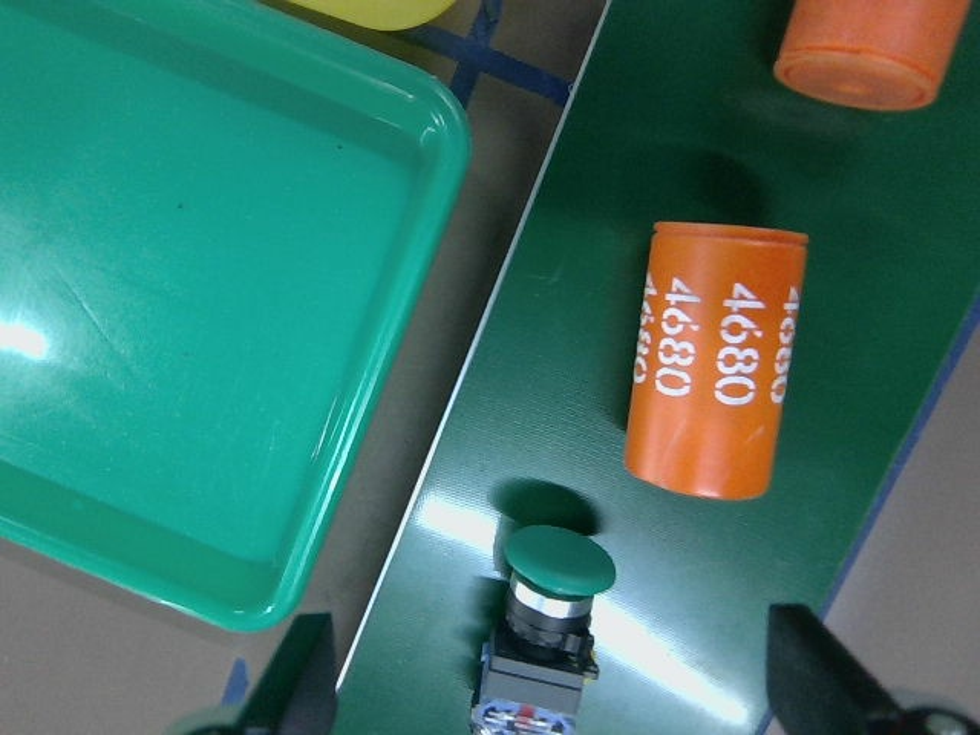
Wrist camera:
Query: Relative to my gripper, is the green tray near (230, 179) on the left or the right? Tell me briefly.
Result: Left, as far as I can tell.
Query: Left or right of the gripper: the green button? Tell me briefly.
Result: Easy: right.
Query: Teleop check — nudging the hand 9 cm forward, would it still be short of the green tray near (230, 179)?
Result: yes
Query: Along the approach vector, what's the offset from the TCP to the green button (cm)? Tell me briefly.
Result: 8 cm in the pointing direction.
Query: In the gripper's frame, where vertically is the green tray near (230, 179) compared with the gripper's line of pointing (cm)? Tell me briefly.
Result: Jog 12 cm up.
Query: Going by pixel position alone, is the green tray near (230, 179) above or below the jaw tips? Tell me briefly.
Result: In the image, the green tray near (230, 179) is above the jaw tips.
